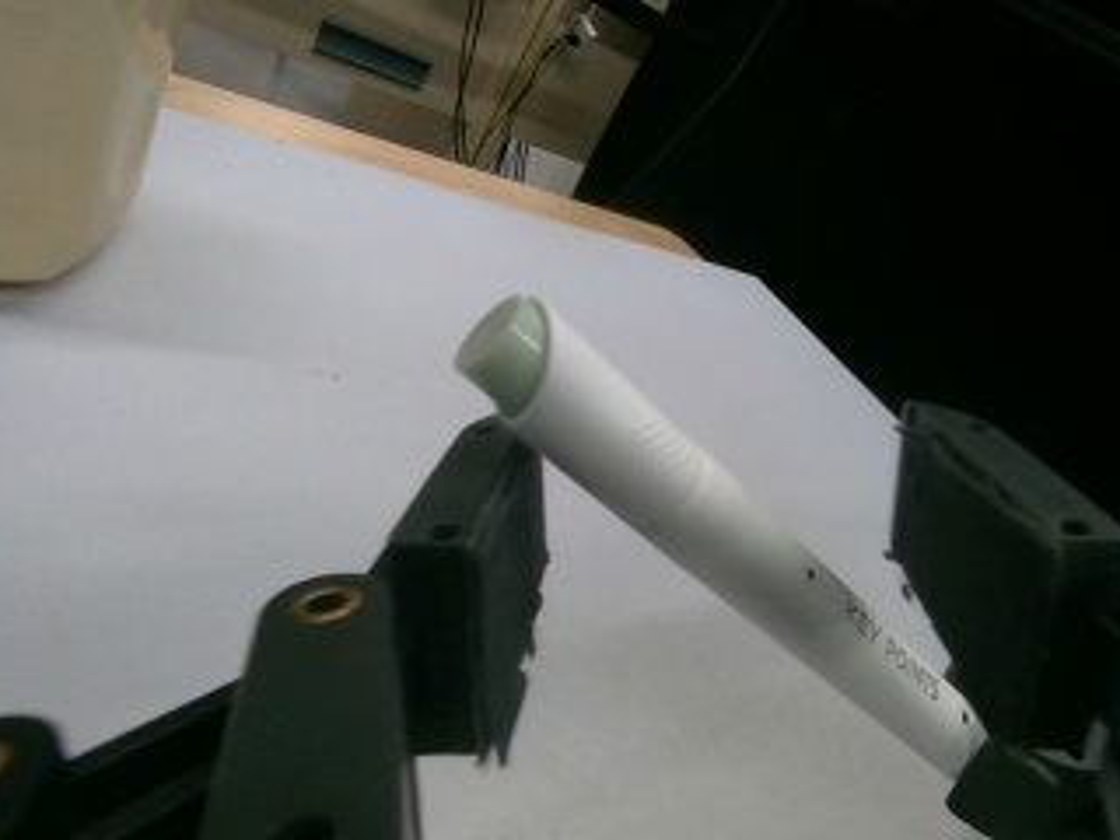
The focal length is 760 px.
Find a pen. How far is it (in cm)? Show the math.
Location: (656, 467)
Endpoints: (693, 576), (759, 504)
Span in pixels = √((759 − 693)² + (576 − 504)²) = 98 px
Real span ≈ 1.2 cm
Distance = focal length × real span / span in pixels = 760 × 1.2 / 98 = 9.3 cm
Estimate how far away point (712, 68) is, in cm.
139.5
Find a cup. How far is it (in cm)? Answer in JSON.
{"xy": [26, 120], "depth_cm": 17.6}
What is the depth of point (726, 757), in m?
0.22
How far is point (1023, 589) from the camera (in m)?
0.08
